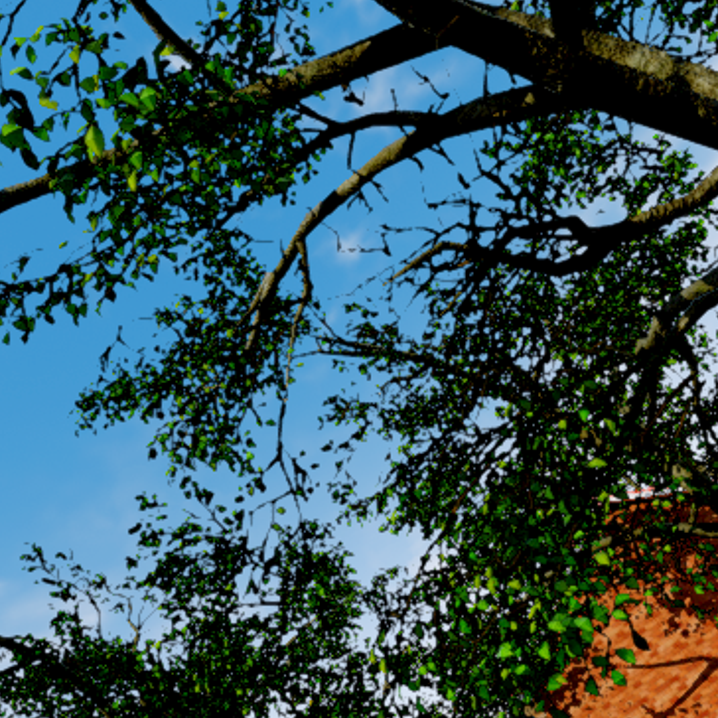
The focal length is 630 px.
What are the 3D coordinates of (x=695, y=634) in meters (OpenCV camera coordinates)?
(9.04, 7.47, 16.29)

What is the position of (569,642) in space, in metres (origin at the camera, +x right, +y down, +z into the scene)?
(1.44, 1.95, 4.12)

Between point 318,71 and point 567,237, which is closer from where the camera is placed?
point 567,237

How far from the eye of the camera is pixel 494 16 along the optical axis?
13.3 feet

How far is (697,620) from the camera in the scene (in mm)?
16444

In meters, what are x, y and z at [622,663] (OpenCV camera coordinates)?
(7.23, 8.43, 16.48)

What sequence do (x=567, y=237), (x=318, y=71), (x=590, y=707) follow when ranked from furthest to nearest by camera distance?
(x=590, y=707) → (x=318, y=71) → (x=567, y=237)

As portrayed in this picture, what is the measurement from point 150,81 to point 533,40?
316 centimetres

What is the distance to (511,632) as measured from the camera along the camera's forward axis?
15.1 feet

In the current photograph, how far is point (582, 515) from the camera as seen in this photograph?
5.48 m

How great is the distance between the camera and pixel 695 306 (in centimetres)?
561

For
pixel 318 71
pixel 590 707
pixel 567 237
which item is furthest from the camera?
pixel 590 707

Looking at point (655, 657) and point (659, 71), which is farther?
point (655, 657)

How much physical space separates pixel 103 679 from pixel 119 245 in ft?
23.2

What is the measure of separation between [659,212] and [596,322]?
6.12m

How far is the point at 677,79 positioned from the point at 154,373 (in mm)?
9708

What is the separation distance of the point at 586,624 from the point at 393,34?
5.42 meters

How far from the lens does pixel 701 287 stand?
6.72 meters

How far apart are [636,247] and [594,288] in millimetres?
1439

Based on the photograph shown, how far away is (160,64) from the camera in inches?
139

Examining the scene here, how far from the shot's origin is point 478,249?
5.31m

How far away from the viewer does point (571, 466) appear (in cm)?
1570
